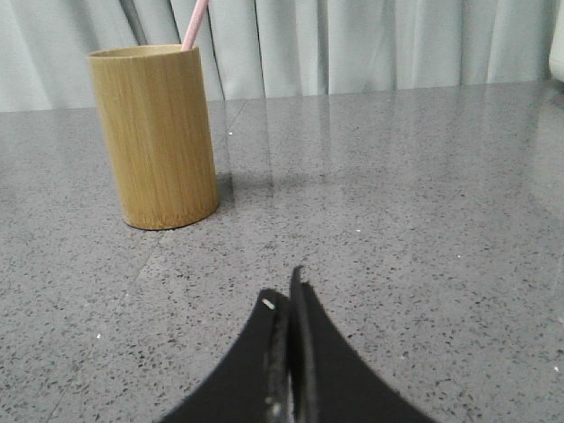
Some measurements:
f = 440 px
Give a pixel on the worktop, and its distance along the optical axis in inches.
(426, 202), 14.0 inches
Who's farther from the camera here, pixel (513, 307) or the bamboo holder?
The bamboo holder
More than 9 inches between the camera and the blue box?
Blue box not found
